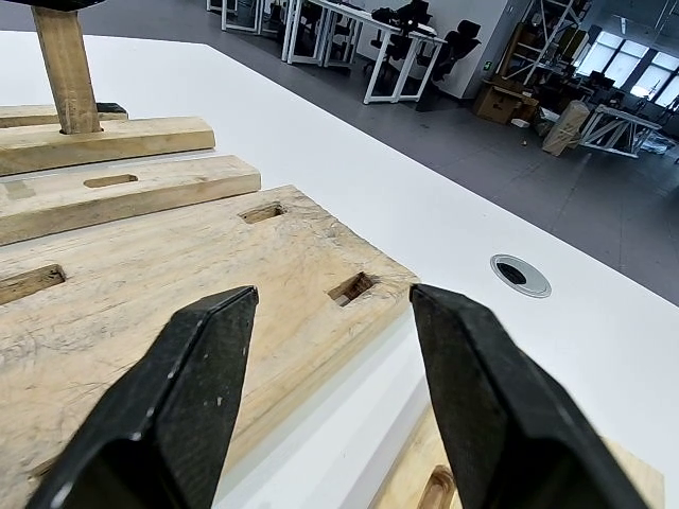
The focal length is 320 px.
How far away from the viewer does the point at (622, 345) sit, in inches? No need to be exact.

Roughly 10 inches

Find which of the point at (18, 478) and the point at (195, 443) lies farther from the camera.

The point at (18, 478)

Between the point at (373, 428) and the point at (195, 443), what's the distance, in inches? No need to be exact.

Roughly 5 inches

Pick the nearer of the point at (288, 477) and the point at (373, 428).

The point at (288, 477)

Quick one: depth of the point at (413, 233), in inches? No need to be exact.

Roughly 12 inches

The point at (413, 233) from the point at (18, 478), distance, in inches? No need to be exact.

Roughly 12 inches

